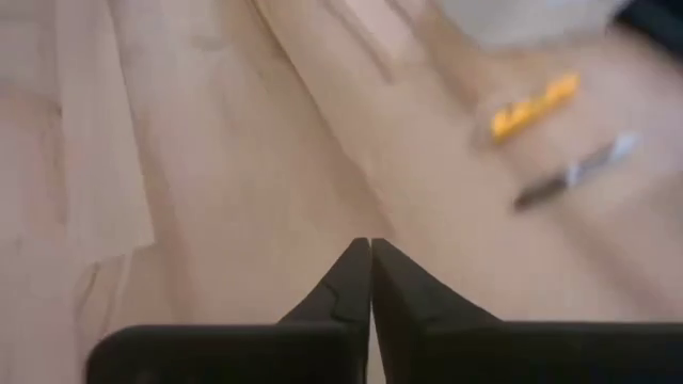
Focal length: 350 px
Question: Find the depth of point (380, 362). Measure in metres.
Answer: Approximately 0.188 metres

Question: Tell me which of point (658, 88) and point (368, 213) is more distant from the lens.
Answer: Point (658, 88)

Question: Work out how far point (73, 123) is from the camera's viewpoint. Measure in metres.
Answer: Approximately 0.254 metres

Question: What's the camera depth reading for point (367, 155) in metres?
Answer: Approximately 0.265 metres

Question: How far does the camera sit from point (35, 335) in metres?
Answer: Approximately 0.179 metres

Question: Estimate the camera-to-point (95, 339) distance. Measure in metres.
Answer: Approximately 0.180 metres

